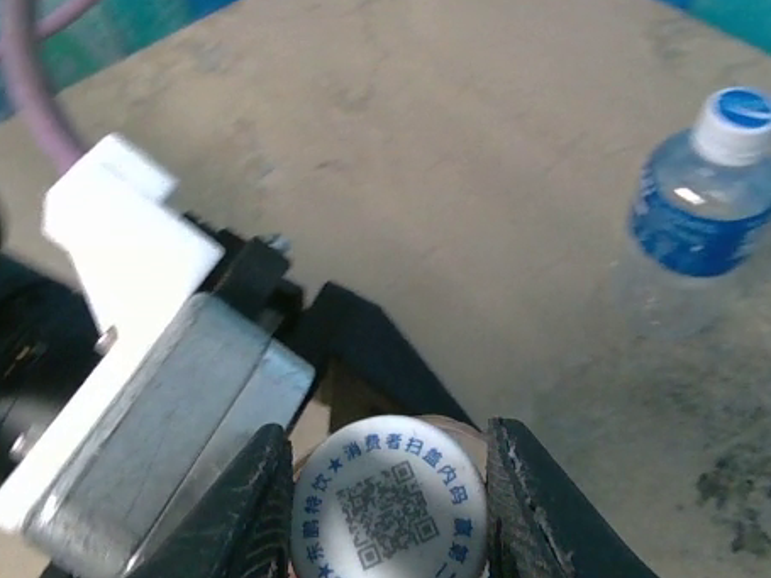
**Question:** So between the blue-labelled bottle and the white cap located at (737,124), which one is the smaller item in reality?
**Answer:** the white cap

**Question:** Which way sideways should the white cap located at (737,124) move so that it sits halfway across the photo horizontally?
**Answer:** left

